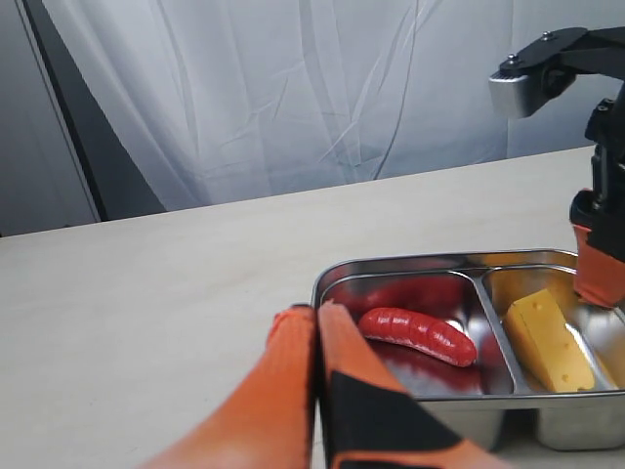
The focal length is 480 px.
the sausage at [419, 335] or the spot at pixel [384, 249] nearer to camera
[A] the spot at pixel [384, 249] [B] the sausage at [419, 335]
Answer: [B]
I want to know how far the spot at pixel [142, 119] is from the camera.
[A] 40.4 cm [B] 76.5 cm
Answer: [B]
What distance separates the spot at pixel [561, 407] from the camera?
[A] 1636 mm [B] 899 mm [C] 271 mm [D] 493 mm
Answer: [C]
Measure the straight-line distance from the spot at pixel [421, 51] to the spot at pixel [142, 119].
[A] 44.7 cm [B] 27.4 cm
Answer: [A]
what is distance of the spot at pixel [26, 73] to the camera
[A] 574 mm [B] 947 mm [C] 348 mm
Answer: [B]
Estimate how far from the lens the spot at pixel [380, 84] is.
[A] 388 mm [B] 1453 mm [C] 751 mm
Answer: [C]
